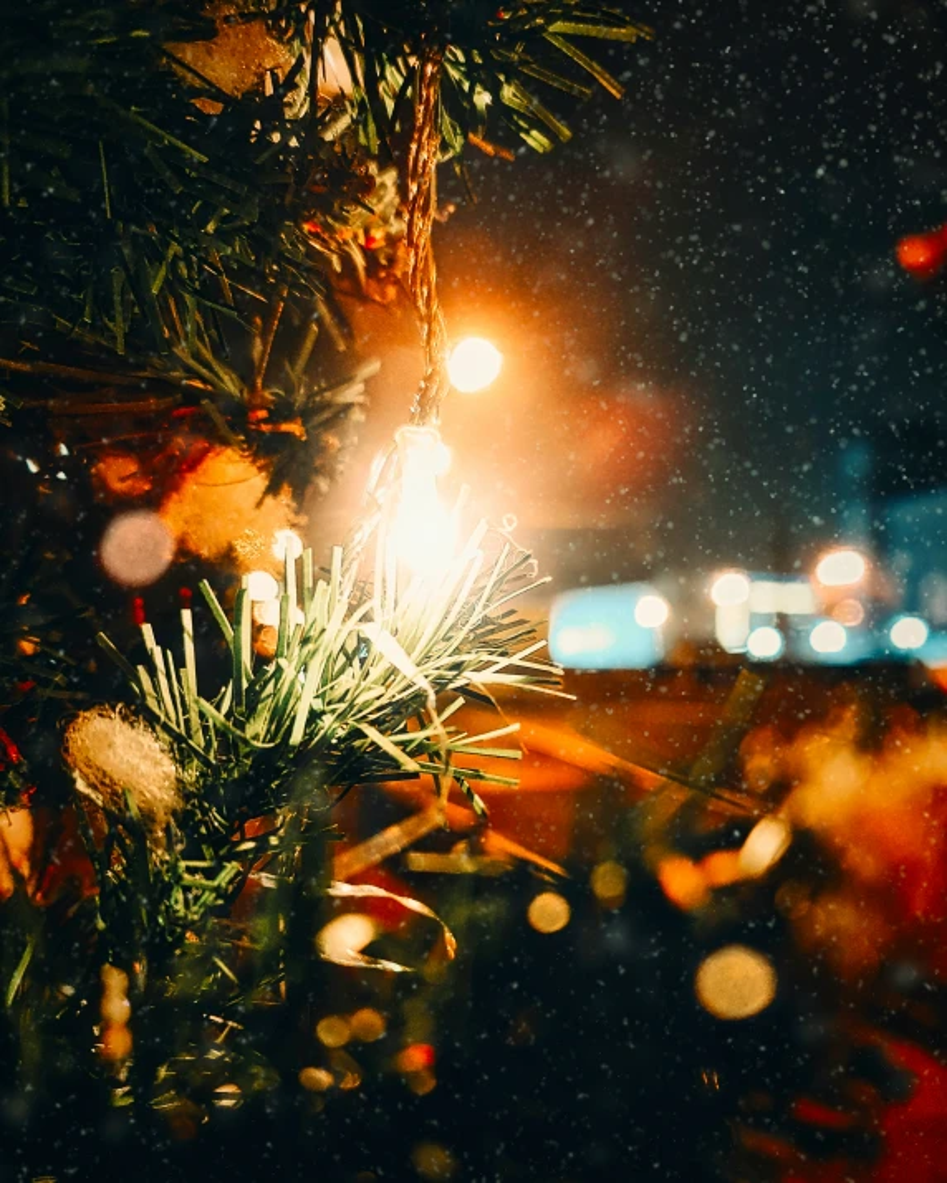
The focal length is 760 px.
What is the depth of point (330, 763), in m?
0.108
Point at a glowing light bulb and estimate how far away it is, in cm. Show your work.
Pixel: (421, 503)
Edges: (419, 427), (424, 573)
Size in the image = sqrt((424 - 419)^2 + (573 - 427)^2) = 146 px
Physical size: about 2.5 cm
Distance = focal length * physical size / size in the image = 760 * 2.5 / 146 = 13.0 cm
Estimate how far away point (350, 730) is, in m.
0.108
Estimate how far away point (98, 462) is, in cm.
14.3
